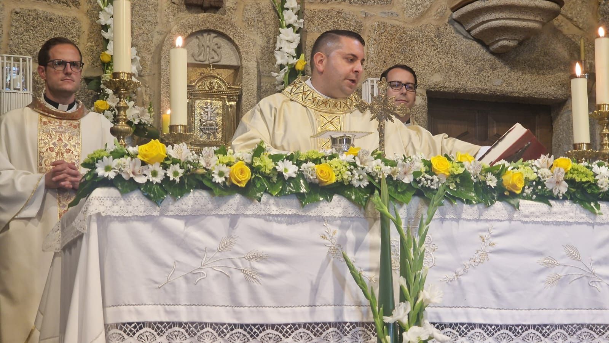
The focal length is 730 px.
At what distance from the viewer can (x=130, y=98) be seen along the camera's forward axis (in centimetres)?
477

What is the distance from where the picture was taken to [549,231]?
2.63 m

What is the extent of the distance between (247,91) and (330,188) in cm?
267

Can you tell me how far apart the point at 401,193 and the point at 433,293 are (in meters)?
0.39

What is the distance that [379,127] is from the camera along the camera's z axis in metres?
2.87

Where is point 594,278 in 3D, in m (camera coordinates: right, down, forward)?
(1.05, 0.39, 2.65)

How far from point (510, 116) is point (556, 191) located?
3451 millimetres

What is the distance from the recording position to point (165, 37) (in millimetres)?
4977

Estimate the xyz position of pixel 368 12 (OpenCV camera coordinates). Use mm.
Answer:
(483, -1203, 5531)

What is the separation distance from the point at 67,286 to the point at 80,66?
2066 millimetres

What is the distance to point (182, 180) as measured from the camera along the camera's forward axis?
237 cm

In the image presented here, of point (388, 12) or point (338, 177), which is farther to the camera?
point (388, 12)

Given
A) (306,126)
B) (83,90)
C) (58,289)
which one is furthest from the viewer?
(83,90)

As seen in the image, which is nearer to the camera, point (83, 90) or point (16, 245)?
point (16, 245)

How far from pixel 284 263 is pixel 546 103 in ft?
13.7

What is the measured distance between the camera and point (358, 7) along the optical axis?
18.1 feet

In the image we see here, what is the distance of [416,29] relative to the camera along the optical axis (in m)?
5.60

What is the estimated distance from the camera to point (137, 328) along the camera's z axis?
227 centimetres

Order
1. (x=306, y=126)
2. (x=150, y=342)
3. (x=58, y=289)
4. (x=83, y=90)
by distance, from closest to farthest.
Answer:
(x=150, y=342), (x=58, y=289), (x=306, y=126), (x=83, y=90)

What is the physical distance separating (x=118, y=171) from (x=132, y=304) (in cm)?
42

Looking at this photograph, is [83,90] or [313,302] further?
[83,90]

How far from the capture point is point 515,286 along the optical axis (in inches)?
100

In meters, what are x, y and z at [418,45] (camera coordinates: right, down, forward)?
(0.87, -0.96, 5.57)
